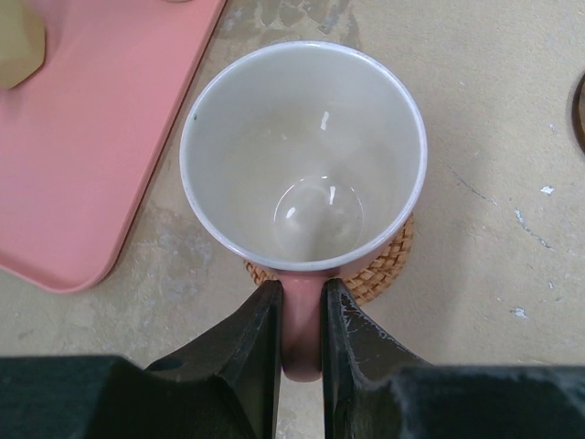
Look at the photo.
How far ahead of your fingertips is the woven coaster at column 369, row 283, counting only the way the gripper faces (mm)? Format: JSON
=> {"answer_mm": 45}
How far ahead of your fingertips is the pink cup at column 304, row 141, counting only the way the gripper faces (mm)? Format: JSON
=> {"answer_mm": 60}
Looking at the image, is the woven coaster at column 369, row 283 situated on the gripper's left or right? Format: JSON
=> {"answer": "right"}
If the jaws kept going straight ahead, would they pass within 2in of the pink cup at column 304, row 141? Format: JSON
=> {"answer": true}
